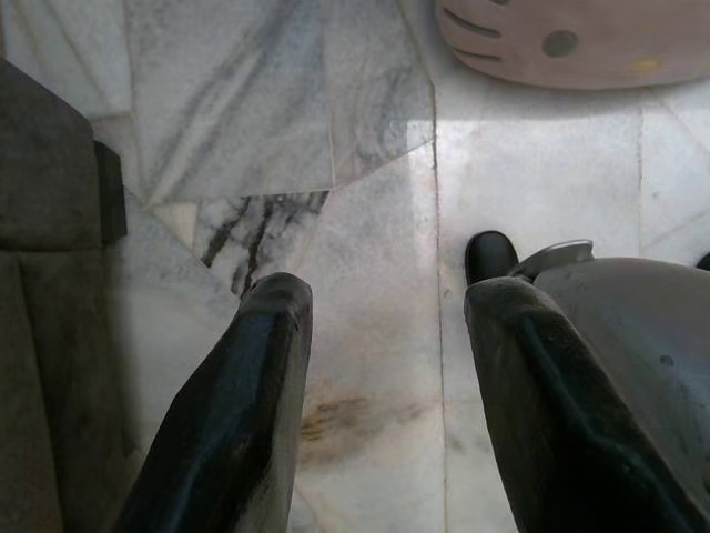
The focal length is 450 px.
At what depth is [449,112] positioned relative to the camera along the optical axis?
60.7 cm

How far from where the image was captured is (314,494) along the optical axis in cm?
67.6

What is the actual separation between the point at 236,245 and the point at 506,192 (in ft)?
1.26

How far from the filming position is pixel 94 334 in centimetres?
56.6

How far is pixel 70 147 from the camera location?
53.7 centimetres

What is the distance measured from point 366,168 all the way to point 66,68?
1.540ft

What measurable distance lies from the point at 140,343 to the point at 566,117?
687 mm

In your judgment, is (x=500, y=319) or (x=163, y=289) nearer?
(x=500, y=319)

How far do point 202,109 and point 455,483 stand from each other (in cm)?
65.1

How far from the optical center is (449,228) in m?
0.62

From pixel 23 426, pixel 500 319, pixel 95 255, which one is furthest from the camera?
pixel 95 255

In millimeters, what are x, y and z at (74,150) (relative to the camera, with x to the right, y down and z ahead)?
(-342, -138, 544)

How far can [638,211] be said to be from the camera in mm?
595

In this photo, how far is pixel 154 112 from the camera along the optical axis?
2.133 feet

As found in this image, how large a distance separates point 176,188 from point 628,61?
0.59 meters

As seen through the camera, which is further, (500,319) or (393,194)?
(393,194)

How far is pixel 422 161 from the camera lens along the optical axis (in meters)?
0.62

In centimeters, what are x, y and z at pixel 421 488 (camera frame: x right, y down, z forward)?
(9.3, 32.8, 66.0)

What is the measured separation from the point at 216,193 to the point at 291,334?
61.7 cm

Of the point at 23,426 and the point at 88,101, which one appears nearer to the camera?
the point at 23,426

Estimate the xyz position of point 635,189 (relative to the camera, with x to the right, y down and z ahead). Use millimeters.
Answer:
(367, -99, 593)

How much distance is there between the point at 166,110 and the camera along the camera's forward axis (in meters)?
0.65

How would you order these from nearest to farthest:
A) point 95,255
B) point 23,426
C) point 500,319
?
point 500,319 < point 23,426 < point 95,255
